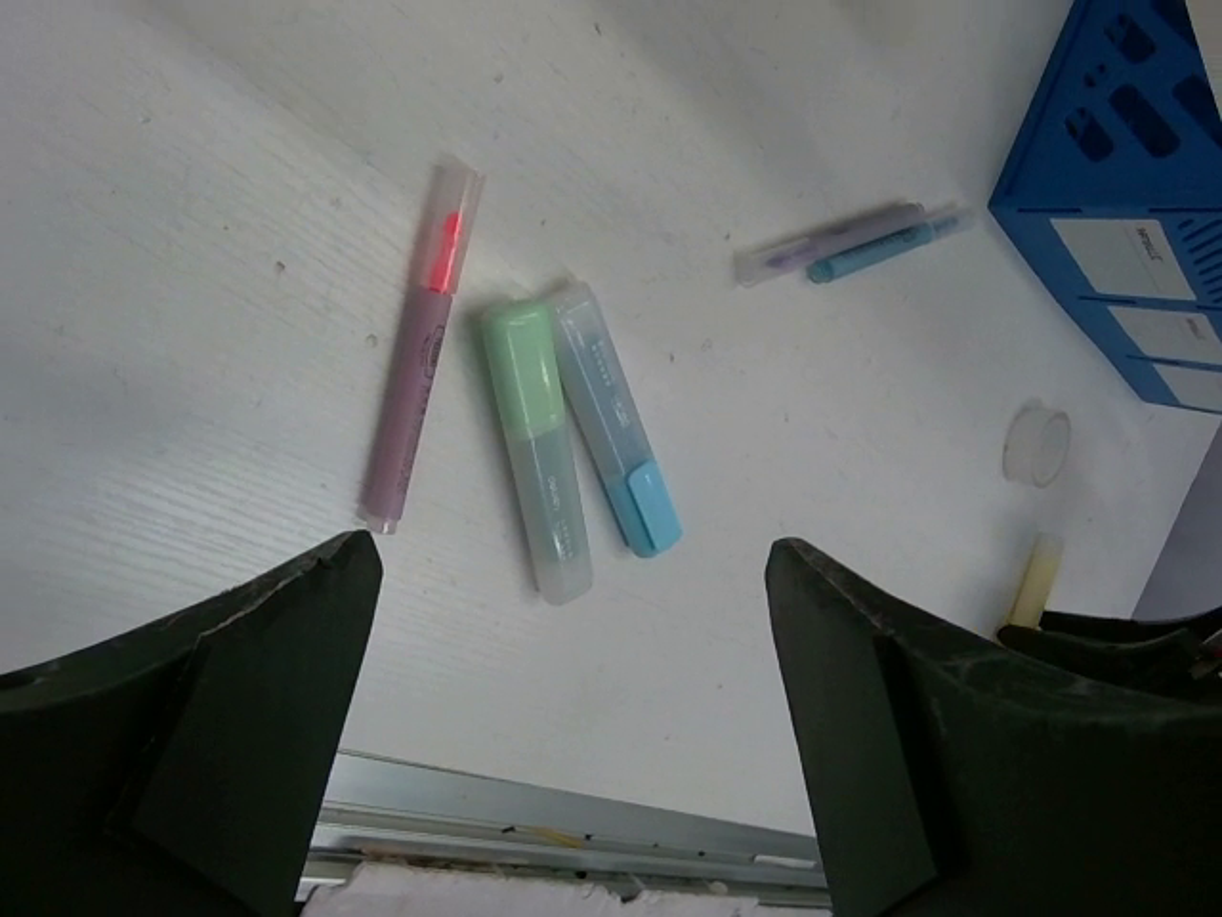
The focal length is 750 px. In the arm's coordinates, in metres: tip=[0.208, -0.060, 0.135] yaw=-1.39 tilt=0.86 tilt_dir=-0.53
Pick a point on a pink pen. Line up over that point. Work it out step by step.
Pink pen: at (443, 237)
Spot straight below the gripper: (358, 438)
Gap right in the picture ≈ 0.031 m
Gap up in the picture ≈ 0.062 m
Picture right, in the arm's axes = (cos(yaw), sin(yaw)) = (cos(-1.39), sin(-1.39)) = (0.180, -0.984)
Picture up, in the arm's axes = (-sin(yaw), cos(yaw)) = (0.984, 0.180)
Move = gap right × picture right + gap up × picture up = 0.031 × (0.180, -0.984) + 0.062 × (0.984, 0.180) = (0.067, -0.019) m
Target = tip + move = (0.208, -0.060) + (0.067, -0.019) = (0.275, -0.079) m
Distance to move = √(0.067² + (-0.019)²) = 0.070 m
Lined up already (within 0.02 m)? 0.070 ≥ 0.02, so no
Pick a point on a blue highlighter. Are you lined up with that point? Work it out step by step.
Blue highlighter: at (592, 373)
Spot straight below the gripper: (358, 438)
Gap right in the picture ≈ 0.083 m
Gap up in the picture ≈ 0.015 m
Picture right, in the arm's axes = (cos(yaw), sin(yaw)) = (cos(-1.39), sin(-1.39)) = (0.180, -0.984)
Picture up, in the arm's axes = (-sin(yaw), cos(yaw)) = (0.984, 0.180)
Move = gap right × picture right + gap up × picture up = 0.083 × (0.180, -0.984) + 0.015 × (0.984, 0.180) = (0.030, -0.079) m
Target = tip + move = (0.208, -0.060) + (0.030, -0.079) = (0.238, -0.139) m
Distance to move = √(0.030² + (-0.079)²) = 0.085 m
Lined up (within 0.02 m)? 0.085 ≥ 0.02, so no
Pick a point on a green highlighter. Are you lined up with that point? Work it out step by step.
Green highlighter: at (520, 344)
Spot straight below the gripper: (358, 438)
Gap right in the picture ≈ 0.051 m
Gap up in the picture ≈ 0.028 m
Picture right, in the arm's axes = (cos(yaw), sin(yaw)) = (cos(-1.39), sin(-1.39)) = (0.180, -0.984)
Picture up, in the arm's axes = (-sin(yaw), cos(yaw)) = (0.984, 0.180)
Move = gap right × picture right + gap up × picture up = 0.051 × (0.180, -0.984) + 0.028 × (0.984, 0.180) = (0.037, -0.045) m
Target = tip + move = (0.208, -0.060) + (0.037, -0.045) = (0.245, -0.105) m
Distance to move = √(0.037² + (-0.045)²) = 0.058 m
Lined up (within 0.02 m)? 0.058 ≥ 0.02, so no
